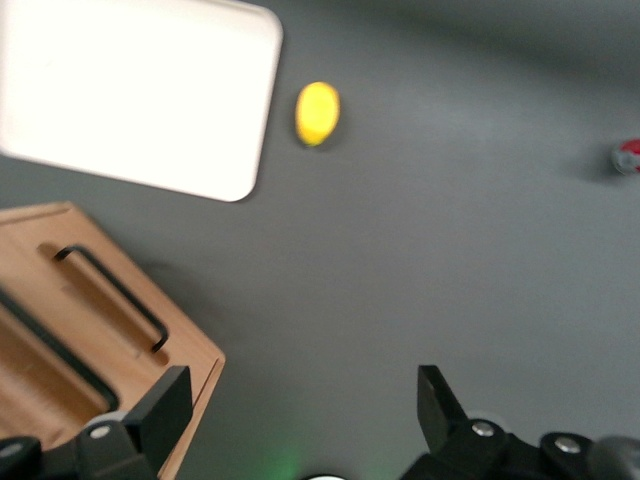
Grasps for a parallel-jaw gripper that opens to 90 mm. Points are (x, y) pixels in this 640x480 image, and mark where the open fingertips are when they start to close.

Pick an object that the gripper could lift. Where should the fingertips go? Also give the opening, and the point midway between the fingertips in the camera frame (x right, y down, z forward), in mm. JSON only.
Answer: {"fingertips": [[291, 114], [342, 116]], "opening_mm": 73, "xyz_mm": [-11, -178, 550]}

